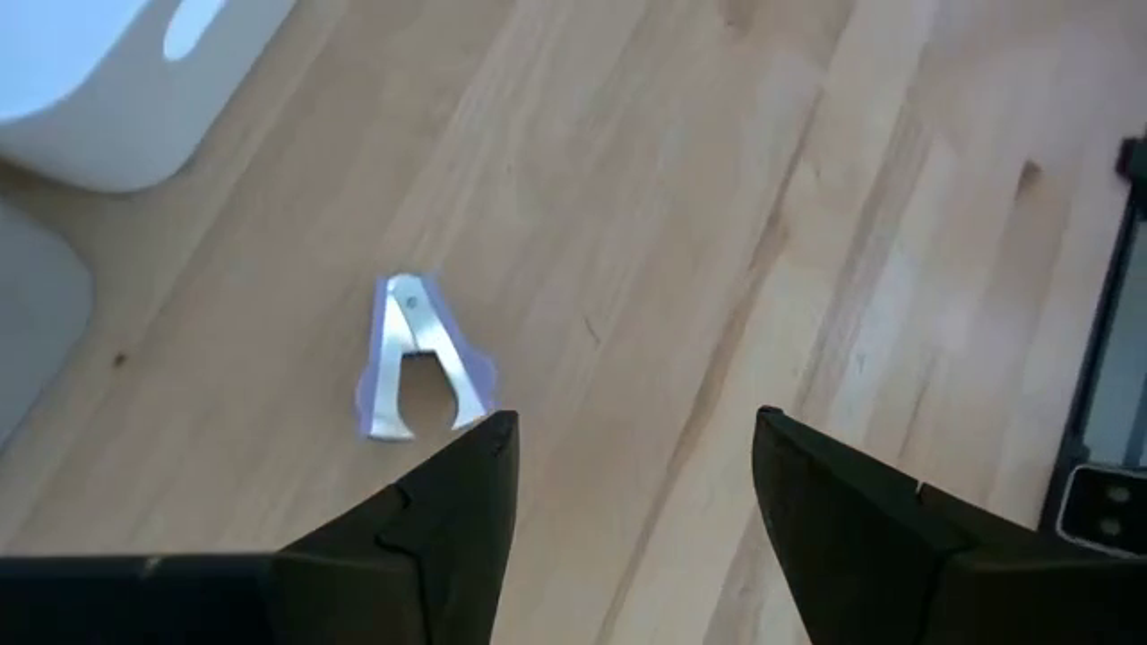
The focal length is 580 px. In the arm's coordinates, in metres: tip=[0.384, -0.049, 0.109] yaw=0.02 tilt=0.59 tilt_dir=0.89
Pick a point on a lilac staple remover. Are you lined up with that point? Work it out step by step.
Lilac staple remover: pixel (416, 355)
Spot straight below the gripper: (487, 405)
Gap right in the image ≈ -0.027 m
Gap up in the image ≈ 0.018 m
Image right, in the arm's axes = (cos(yaw), sin(yaw)) = (cos(0.02), sin(0.02)) = (1.000, 0.020)
Image up, in the arm's axes = (-sin(yaw), cos(yaw)) = (-0.020, 1.000)
Move = gap right · image right + gap up · image up = -0.027 · (1.000, 0.020) + 0.018 · (-0.020, 1.000) = (-0.027, 0.017) m
Target = tip + move = (0.384, -0.049) + (-0.027, 0.017) = (0.357, -0.032) m
Distance to move = √((-0.027)² + 0.017²) = 0.032 m
Lined up (within 0.02 m)? 0.032 ≥ 0.02, so no
